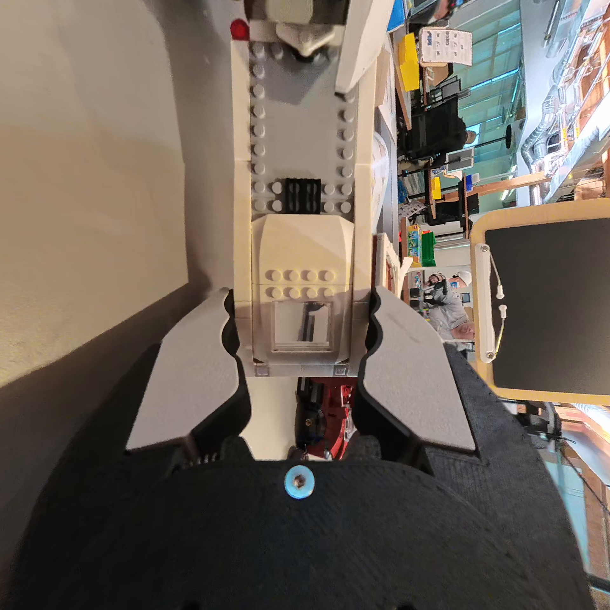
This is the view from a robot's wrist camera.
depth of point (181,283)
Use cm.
13 centimeters
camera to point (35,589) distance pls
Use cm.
4 centimeters
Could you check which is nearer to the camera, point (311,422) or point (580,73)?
point (311,422)
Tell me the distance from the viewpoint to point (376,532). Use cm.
4 centimeters
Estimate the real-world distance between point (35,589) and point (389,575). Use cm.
6 centimeters
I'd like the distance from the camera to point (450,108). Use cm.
318 centimeters
